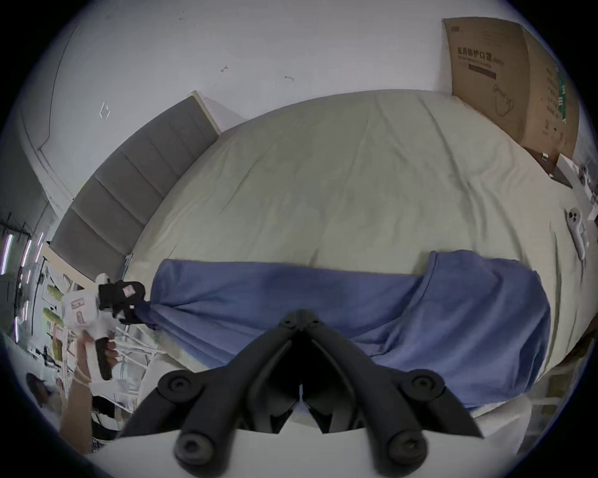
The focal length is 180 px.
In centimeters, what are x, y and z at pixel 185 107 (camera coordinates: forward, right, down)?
(69.5, -65.7, -76.8)

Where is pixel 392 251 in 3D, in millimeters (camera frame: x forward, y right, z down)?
(202, 118, 15)

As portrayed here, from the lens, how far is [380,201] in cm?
25.0

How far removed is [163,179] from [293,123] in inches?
25.62

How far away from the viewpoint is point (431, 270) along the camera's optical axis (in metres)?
0.158

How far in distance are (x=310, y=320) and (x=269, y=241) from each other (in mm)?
200

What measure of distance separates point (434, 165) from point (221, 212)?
45.5cm

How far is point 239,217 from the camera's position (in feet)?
1.111

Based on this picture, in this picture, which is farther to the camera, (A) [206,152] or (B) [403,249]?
(A) [206,152]

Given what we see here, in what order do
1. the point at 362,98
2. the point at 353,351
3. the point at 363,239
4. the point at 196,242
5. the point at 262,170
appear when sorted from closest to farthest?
the point at 353,351 → the point at 363,239 → the point at 196,242 → the point at 262,170 → the point at 362,98

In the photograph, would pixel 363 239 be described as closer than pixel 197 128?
Yes

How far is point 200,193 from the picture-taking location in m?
0.488

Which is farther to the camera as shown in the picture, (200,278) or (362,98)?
(362,98)

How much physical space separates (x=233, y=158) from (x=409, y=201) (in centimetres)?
56.1

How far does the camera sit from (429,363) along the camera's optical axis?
0.369 feet

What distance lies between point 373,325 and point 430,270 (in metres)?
0.087

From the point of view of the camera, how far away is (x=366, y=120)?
0.423m

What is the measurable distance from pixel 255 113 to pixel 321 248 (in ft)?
3.513

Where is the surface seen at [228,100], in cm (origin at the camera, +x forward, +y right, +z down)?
(82.0, -43.8, -86.2)

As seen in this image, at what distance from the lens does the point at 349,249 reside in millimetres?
224

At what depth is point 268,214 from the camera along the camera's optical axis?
0.313 m

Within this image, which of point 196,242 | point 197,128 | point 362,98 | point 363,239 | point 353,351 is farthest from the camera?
point 197,128

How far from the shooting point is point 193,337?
198mm
